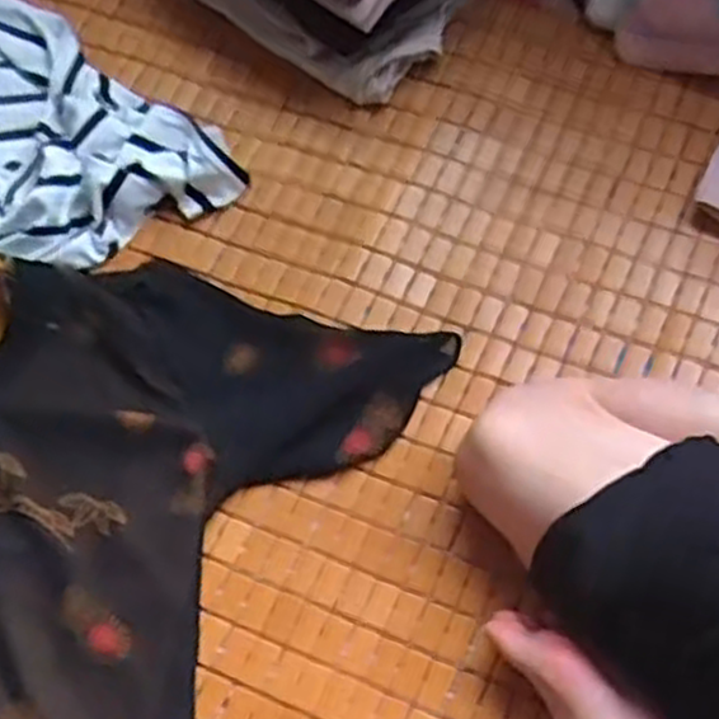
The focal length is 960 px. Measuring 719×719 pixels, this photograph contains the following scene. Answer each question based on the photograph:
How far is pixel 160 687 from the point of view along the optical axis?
670 mm

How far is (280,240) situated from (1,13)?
385 millimetres

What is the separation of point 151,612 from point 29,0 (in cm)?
62.9

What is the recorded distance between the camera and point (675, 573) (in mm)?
523

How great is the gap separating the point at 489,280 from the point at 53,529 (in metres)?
0.389

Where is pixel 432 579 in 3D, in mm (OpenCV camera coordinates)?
(53, 158, 683)

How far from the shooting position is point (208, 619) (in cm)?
70.1

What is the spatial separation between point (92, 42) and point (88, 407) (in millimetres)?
395

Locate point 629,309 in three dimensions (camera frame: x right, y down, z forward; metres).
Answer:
(0.215, -0.040, 0.753)

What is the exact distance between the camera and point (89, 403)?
2.523 feet

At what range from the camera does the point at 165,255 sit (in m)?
0.852

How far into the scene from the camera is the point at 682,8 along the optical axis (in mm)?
811

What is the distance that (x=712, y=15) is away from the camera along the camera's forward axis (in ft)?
2.661

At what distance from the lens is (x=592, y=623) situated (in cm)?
58.2

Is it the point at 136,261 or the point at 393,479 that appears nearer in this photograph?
the point at 393,479

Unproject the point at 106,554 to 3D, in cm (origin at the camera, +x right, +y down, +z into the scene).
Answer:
(-18.0, 14.1, 70.6)

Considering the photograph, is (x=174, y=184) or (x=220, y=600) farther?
(x=174, y=184)

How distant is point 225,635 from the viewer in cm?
69.4

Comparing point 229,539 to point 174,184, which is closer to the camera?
point 229,539

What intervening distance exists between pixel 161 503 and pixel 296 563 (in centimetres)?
11.1

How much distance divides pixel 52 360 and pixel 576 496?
445 millimetres
